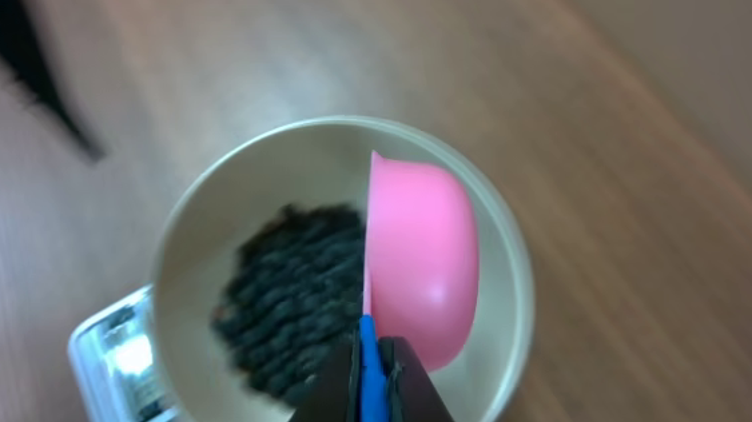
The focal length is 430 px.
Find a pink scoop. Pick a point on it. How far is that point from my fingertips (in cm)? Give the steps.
Where the fingertips would meet: pixel (372, 358), depth ≈ 9.5 cm
Pink scoop: pixel (421, 291), depth ≈ 12.6 cm
Ahead = object depth - fingertip depth = 12.6 - 9.5 = 3.1 cm
Right of the fingertips ≈ 1.4 cm
Down from the fingertips ≈ -0.8 cm
Distance = sqrt(ahead^2 + right^2 + down^2) = sqrt(3.1^2 + 1.4^2 + (-0.8)^2) = 3.5 cm
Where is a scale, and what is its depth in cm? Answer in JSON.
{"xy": [130, 407], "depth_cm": 24.4}
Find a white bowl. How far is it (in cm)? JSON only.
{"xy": [302, 166], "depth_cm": 24.4}
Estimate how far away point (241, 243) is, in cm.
24.8
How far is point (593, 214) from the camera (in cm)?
32.3
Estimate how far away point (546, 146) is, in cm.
34.5
